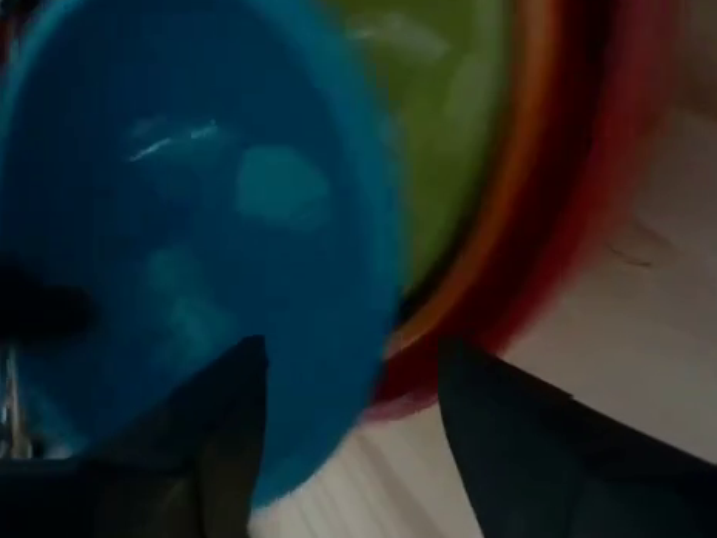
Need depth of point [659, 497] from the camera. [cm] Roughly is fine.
About 5 cm.
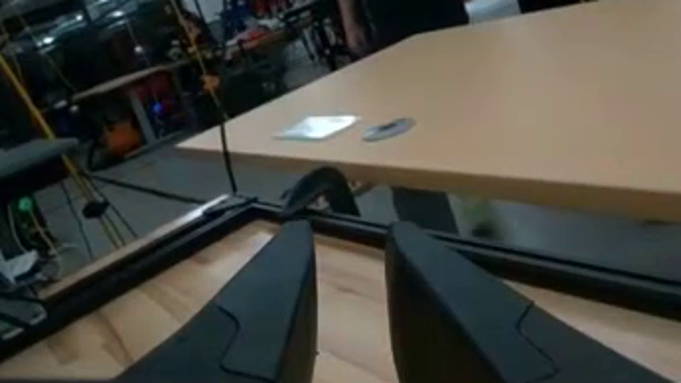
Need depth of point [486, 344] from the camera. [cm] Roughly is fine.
About 7 cm.
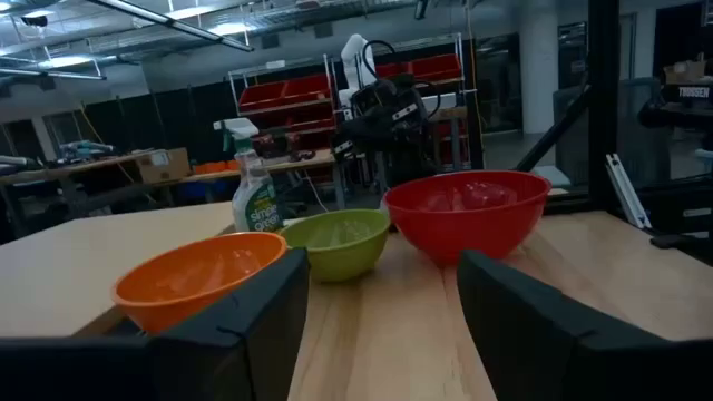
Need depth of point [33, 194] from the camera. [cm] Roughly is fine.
About 304 cm.
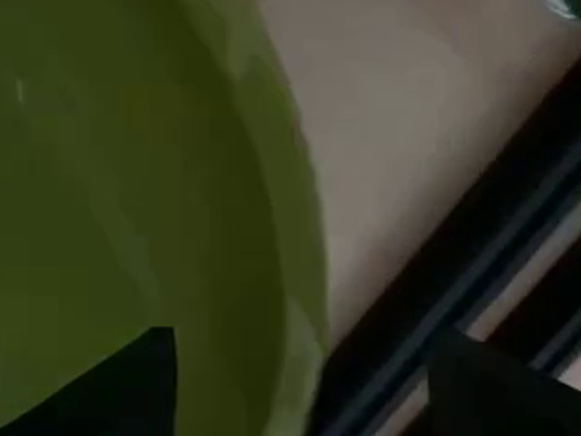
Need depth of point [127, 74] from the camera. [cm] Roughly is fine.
About 14 cm.
